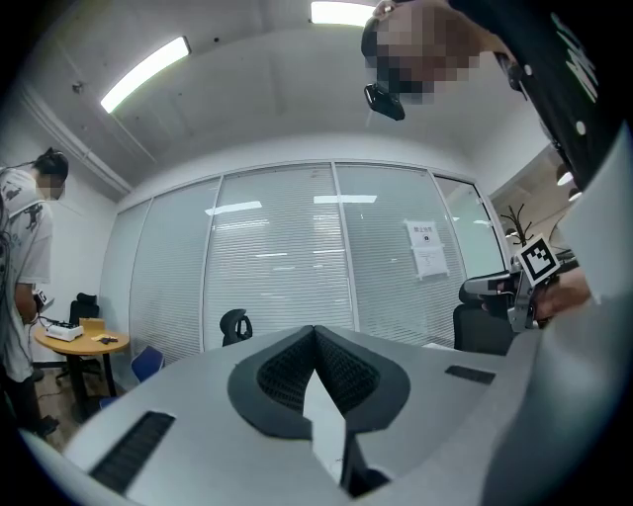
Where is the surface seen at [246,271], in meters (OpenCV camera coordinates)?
(-0.478, 0.136, 1.003)

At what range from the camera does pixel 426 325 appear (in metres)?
0.870

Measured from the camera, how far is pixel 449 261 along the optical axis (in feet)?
3.319

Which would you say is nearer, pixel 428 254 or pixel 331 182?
pixel 428 254

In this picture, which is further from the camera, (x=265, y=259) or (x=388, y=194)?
(x=388, y=194)

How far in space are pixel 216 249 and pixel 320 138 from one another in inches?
61.01

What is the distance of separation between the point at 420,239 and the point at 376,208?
0.453m

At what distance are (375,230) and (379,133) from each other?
1.410 metres

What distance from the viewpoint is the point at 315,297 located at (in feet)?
3.106

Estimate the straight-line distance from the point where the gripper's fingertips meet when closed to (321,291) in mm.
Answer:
875

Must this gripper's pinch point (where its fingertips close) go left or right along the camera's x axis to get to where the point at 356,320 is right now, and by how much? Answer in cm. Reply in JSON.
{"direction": "right", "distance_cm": 26.6}

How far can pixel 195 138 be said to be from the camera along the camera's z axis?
5.145 feet

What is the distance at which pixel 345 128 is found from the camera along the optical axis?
1492 millimetres

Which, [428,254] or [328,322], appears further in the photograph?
[428,254]

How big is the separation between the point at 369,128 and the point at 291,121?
1010 millimetres

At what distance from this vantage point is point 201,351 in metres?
0.821

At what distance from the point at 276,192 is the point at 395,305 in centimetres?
128.3

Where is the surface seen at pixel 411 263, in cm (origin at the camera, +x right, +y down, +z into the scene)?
(74.3, 8.5, 101.2)

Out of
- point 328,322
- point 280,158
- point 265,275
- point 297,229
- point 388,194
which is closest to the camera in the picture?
point 328,322

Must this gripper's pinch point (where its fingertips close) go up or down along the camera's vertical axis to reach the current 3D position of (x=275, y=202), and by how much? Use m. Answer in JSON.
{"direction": "up", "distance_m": 0.468}

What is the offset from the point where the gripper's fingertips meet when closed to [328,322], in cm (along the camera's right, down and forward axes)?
(8.6, 39.7, 78.5)

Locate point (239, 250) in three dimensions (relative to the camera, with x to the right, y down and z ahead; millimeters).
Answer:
(-555, -13, 1048)

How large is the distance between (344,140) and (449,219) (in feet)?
4.501

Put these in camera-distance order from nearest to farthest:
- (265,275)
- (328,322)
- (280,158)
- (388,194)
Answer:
(328,322)
(265,275)
(388,194)
(280,158)

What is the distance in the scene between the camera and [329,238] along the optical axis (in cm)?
107.0

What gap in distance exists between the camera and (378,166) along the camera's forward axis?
1.303m

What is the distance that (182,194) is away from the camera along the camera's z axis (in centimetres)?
125.1
